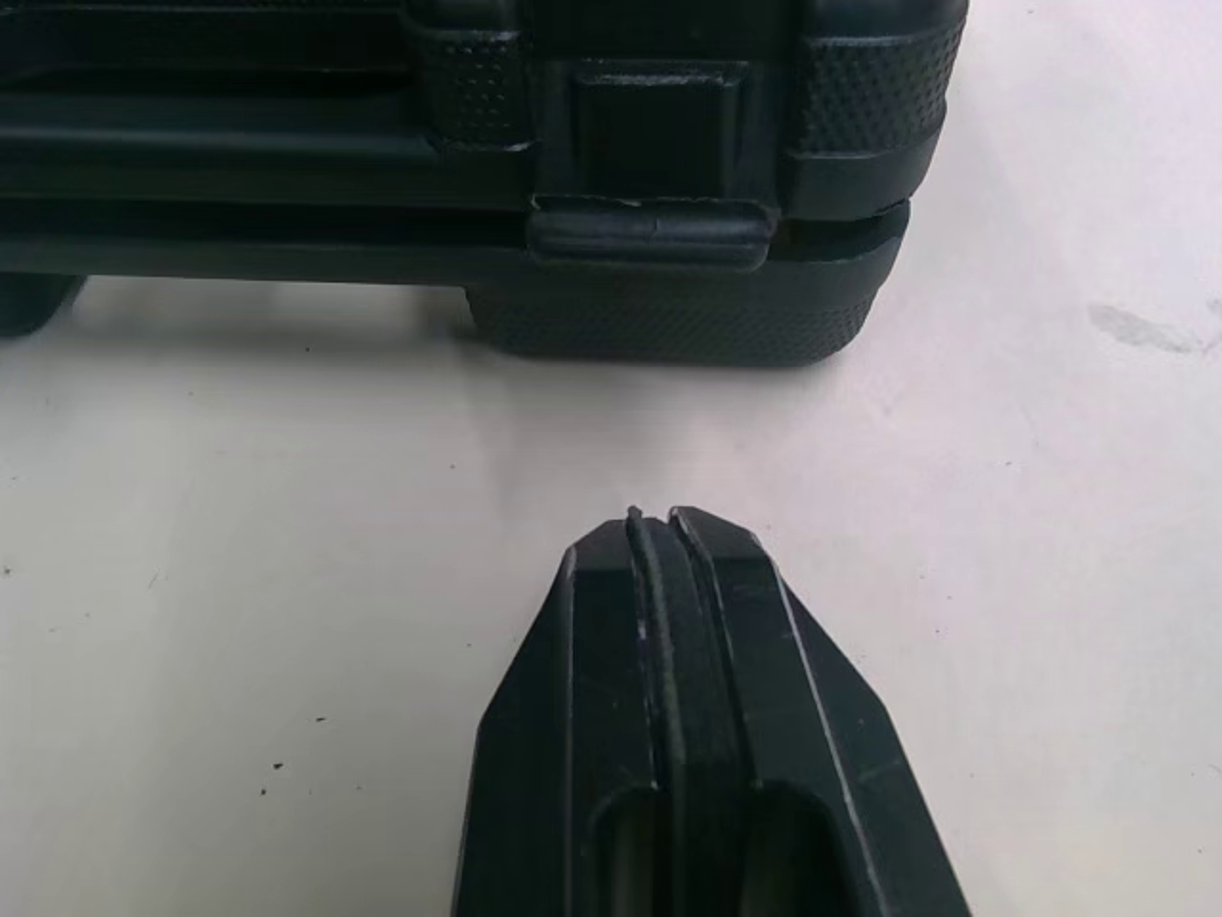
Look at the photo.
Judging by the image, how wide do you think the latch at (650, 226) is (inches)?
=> 1.0 inches.
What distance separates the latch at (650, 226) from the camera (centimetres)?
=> 8.5 centimetres.
